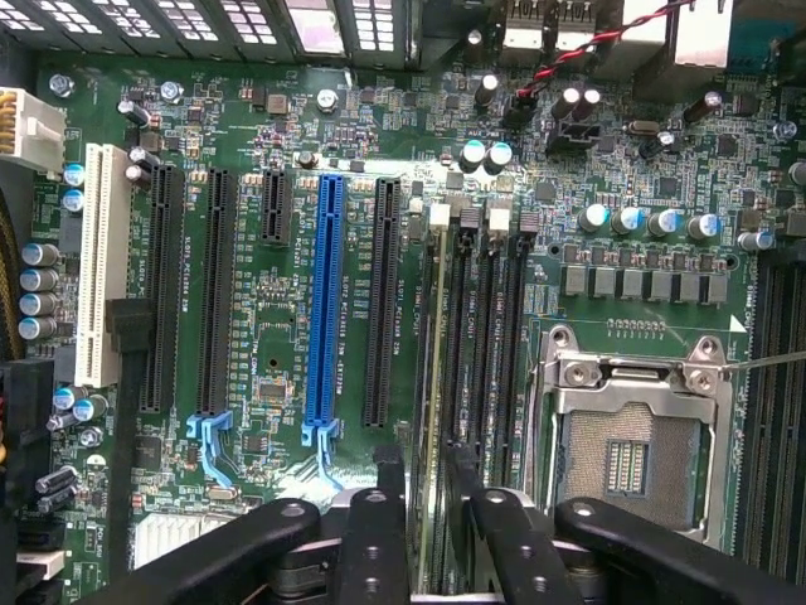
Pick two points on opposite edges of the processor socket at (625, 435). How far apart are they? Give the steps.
Actual size ≈ 7.4 cm
Opposite edges: (534, 429), (728, 442)
Apparent size = sqrt((728 - 534)^2 + (442 - 429)^2) = 194 px
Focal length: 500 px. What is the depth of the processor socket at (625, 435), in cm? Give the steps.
Distance from the camera = focal length * actual size / apparent size = 500 * 7.4 / 194 = 19.1 cm
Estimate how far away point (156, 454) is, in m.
0.189
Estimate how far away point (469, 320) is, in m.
0.185
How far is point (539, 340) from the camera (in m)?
0.187
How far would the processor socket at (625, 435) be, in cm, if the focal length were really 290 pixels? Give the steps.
Distance from the camera = focal length * actual size / apparent size = 290 * 7.4 / 194 = 11.1 cm
